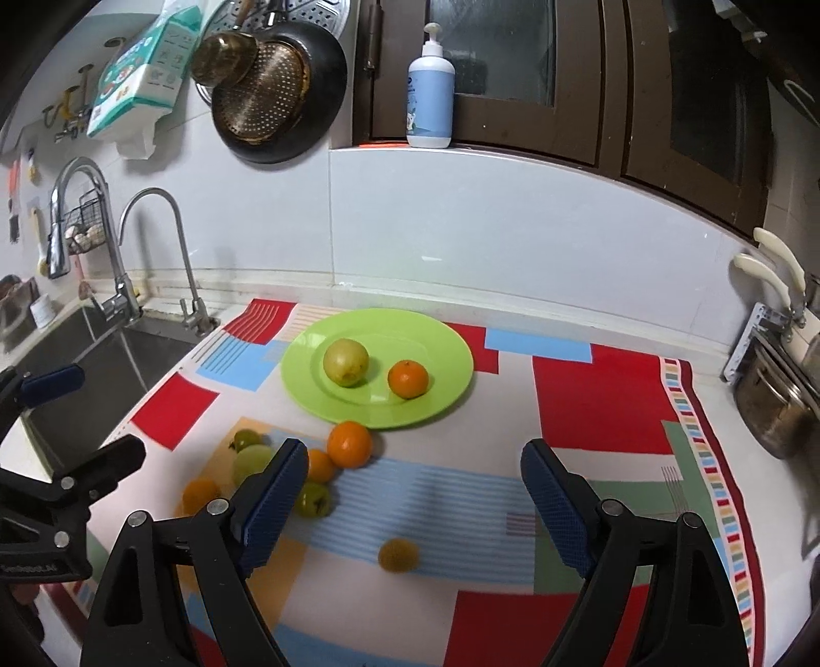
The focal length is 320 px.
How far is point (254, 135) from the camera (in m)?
0.311
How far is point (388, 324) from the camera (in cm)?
43.0
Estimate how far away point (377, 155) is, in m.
0.347
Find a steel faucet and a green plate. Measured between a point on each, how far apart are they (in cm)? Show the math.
Steel faucet: pixel (198, 320), depth ≈ 42.8 cm
Green plate: pixel (391, 334), depth ≈ 41.7 cm
Difference in the image plane ≈ 32.5 cm
Depth difference = 42.8 − 41.7 = 1.1 cm
Straight-line distance = √(difference in the image plane² + depth difference²) = √(32.5² + 1.1²) = 32.5 cm
